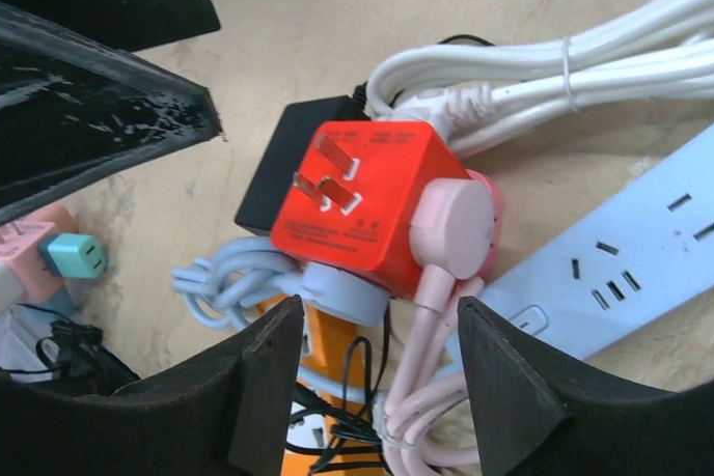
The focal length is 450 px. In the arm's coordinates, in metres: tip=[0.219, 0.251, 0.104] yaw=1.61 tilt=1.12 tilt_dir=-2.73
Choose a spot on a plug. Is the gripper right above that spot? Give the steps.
Plug: pixel (71, 252)
Spot straight below the gripper: (410, 314)
Error right in the image ~ -0.401 m
Error up in the image ~ 0.059 m
Image right, in the arm's axes = (cos(yaw), sin(yaw)) = (cos(1.61), sin(1.61)) = (-0.039, 0.999)
Image up, in the arm's axes = (-sin(yaw), cos(yaw)) = (-0.999, -0.039)
Move = error right * image right + error up * image up = -0.401 * (-0.039, 0.999) + 0.059 * (-0.999, -0.039) = (-0.043, -0.403) m
New position = tip + move = (0.219, 0.251) + (-0.043, -0.403) = (0.176, -0.152) m
Length of the move = sqrt((-0.043)**2 + (-0.403)**2) = 0.405 m
Lined up (within 0.02 m)? 0.405 >= 0.02, so no
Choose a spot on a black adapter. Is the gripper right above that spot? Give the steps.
Black adapter: pixel (305, 115)
Spot straight below the gripper: (410, 314)
Error right in the image ~ -0.067 m
Error up in the image ~ 0.098 m
Image right, in the arm's axes = (cos(yaw), sin(yaw)) = (cos(1.61), sin(1.61)) = (-0.039, 0.999)
Image up, in the arm's axes = (-sin(yaw), cos(yaw)) = (-0.999, -0.039)
Move = error right * image right + error up * image up = -0.067 * (-0.039, 0.999) + 0.098 * (-0.999, -0.039) = (-0.095, -0.071) m
New position = tip + move = (0.219, 0.251) + (-0.095, -0.071) = (0.124, 0.180) m
Length of the move = sqrt((-0.095)**2 + (-0.071)**2) = 0.119 m
Lined up (within 0.02 m)? 0.119 >= 0.02, so no
